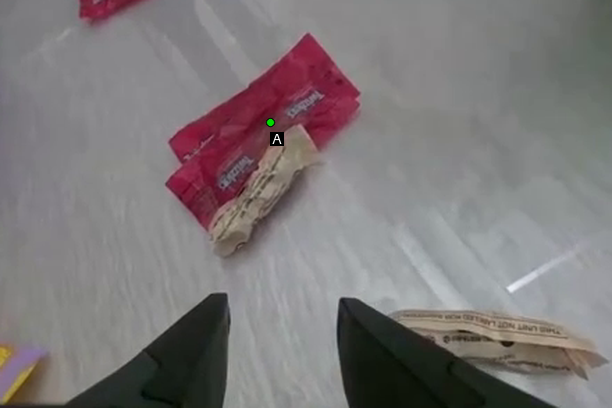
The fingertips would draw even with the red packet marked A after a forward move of seventeen centimetres.
